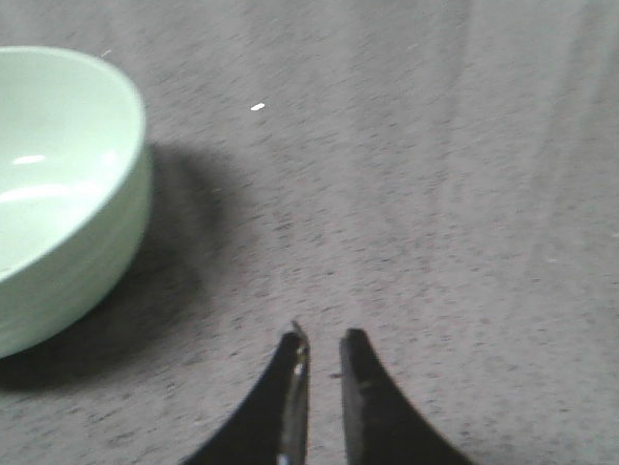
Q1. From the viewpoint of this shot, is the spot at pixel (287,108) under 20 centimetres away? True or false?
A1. False

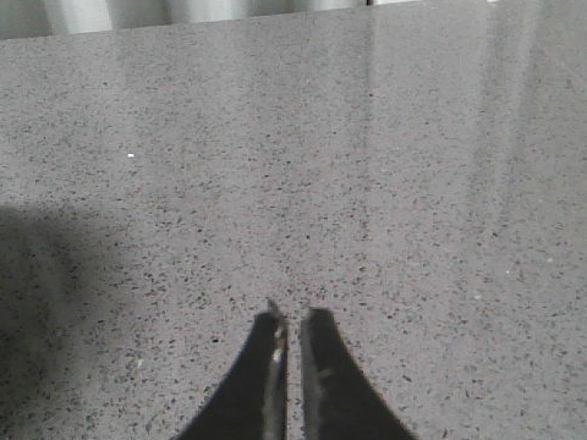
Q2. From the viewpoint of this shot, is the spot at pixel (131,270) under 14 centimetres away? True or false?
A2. False

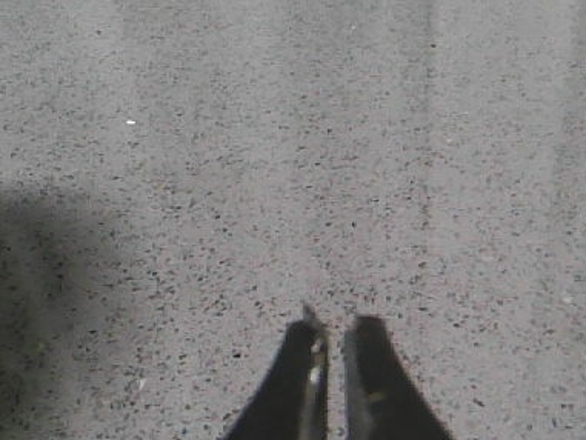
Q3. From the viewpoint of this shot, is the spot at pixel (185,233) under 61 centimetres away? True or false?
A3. True

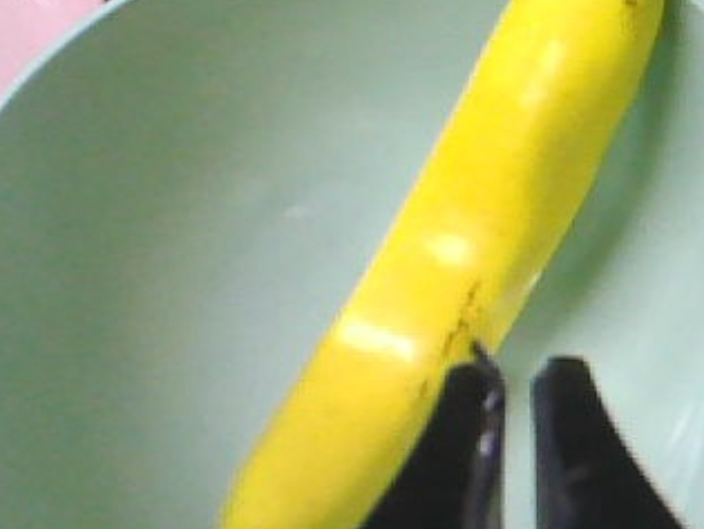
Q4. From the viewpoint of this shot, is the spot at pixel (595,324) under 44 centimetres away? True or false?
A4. True

